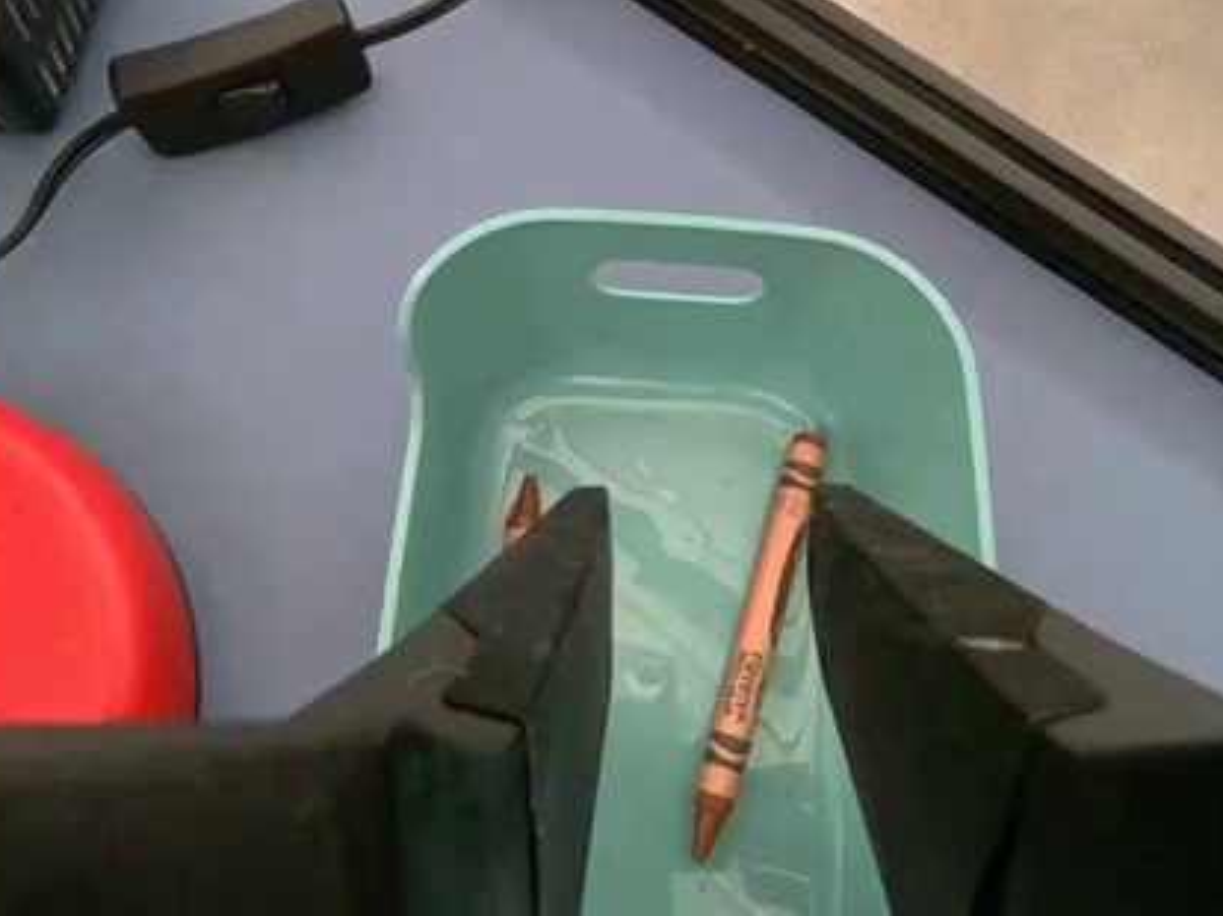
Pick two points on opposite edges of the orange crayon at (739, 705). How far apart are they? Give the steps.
Real size ≈ 9.3 cm
Endpoints: (699, 861), (811, 432)
Apparent size = √((811 − 699)² + (861 − 432)²) = 443 px
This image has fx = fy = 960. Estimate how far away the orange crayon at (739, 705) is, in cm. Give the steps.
Depth = focal length × real size / apparent size = 960 × 9.3 / 443 = 20.2 cm
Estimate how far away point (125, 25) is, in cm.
26.8
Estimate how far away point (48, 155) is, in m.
0.252
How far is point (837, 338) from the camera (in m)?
0.201
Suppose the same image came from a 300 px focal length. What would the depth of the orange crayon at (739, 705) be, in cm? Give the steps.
Depth = focal length × real size / apparent size = 300 × 9.3 / 443 = 6.3 cm
